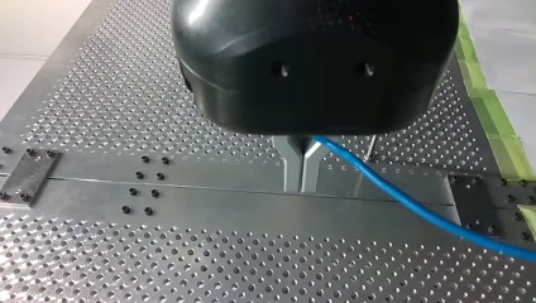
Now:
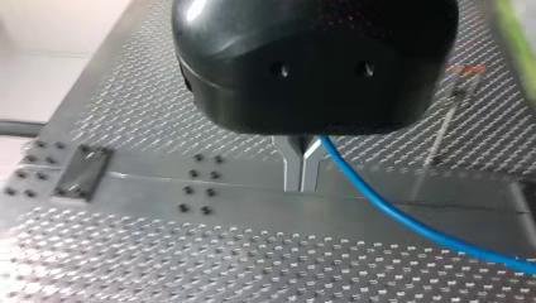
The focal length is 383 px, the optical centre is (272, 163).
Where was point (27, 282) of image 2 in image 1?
out of view
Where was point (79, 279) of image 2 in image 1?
[18, 282]
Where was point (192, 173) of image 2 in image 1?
[138, 175]
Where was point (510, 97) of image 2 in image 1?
[447, 97]
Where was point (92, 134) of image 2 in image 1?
[42, 138]
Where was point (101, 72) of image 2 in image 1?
[52, 76]
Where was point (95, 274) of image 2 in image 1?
[34, 277]
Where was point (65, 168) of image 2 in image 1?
[11, 172]
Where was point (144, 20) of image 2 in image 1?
[98, 24]
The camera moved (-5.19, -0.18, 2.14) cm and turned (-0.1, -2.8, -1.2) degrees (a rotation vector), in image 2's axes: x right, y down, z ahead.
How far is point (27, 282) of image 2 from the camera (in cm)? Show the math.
Same point in image 1: out of view, so can't triangulate
Estimated depth ~ 44.1 cm
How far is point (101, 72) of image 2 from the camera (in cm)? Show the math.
Same point in image 1: (52, 76)
Lens distortion: small
Corrected for the turn = (52, 76) rotated by (0.1, 2.8, 1.2) degrees = (78, 73)
Disparity in x = 78 - 101 = -23 px
Pixels from centre = 78 - 272 = -194 px
Depth = (focal length * move right - pixels from centre * move ahead) / disparity = (383 * (-5.19) - (-194) * 2.14) / (-23) = (-1987.77 - (-415.16)) / (-23) = -1572.61 / (-23) = 68.4 cm
